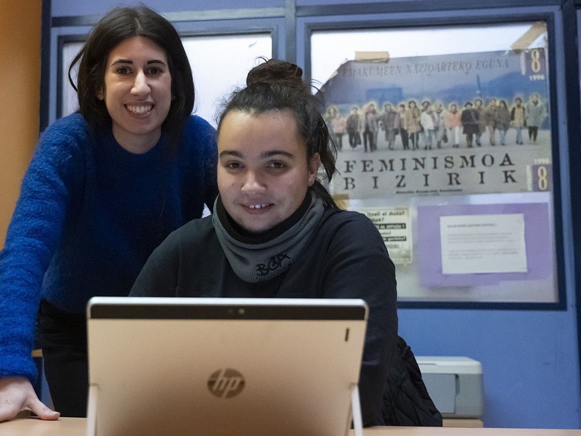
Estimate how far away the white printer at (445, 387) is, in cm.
229.7
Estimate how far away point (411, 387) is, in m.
1.12
